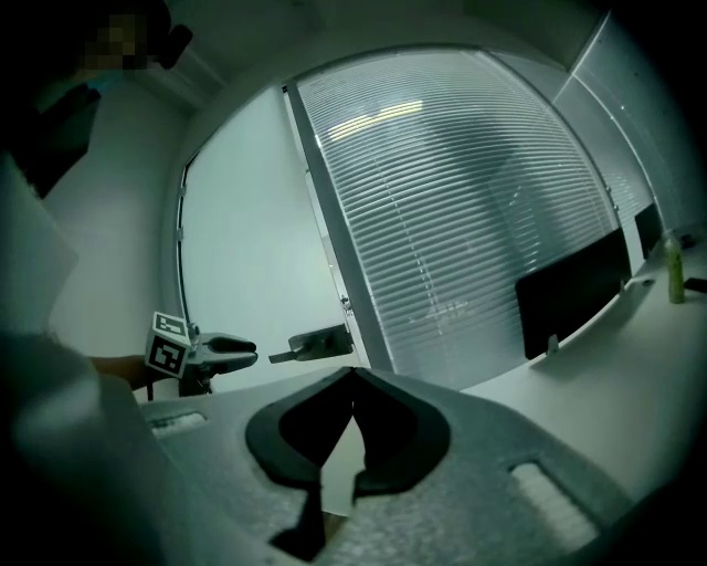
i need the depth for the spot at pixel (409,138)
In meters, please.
0.435 m.
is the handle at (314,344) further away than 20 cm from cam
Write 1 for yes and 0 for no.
1
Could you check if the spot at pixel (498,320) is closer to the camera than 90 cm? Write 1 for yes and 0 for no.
1
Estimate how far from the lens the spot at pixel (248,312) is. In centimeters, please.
53.1 cm.
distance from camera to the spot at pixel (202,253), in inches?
23.9 in.
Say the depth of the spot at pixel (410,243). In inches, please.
17.1 in.
